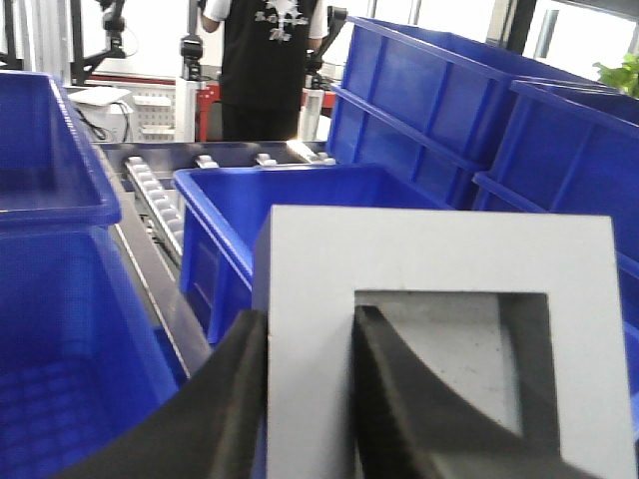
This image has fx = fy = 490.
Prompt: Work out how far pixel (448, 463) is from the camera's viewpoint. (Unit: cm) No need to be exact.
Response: About 6 cm.

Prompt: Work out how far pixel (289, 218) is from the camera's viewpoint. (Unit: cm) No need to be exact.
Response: About 12 cm.

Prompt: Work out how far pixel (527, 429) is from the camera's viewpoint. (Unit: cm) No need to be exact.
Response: About 12 cm.

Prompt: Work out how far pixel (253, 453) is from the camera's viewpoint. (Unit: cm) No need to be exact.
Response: About 10 cm.

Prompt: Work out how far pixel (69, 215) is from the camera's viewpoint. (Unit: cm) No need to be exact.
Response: About 47 cm.

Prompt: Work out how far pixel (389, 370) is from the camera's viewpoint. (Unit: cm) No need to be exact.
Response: About 9 cm.

